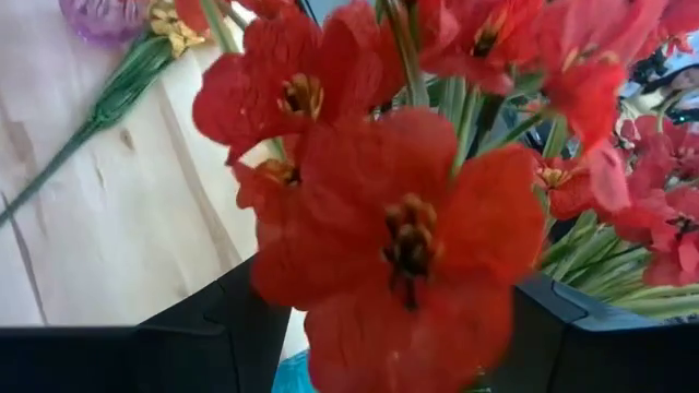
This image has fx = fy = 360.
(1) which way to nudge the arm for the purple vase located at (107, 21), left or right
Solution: The lateral correction needed for the purple vase located at (107, 21) is to the left.
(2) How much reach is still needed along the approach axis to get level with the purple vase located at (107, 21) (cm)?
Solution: Ignoring sideways offset, the purple vase located at (107, 21) is ahead of the fingertips along the gripper's axis by 21.7 centimeters.
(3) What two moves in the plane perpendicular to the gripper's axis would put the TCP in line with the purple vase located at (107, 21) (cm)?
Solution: To line the gripper up with the purple vase located at (107, 21) in its own frame, it should move 20.4 centimeters to the left and 8.6 centimeters up.
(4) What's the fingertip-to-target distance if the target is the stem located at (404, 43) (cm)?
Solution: The Euclidean distance from the gripper fingertips to the stem located at (404, 43) is 6.0 centimeters.
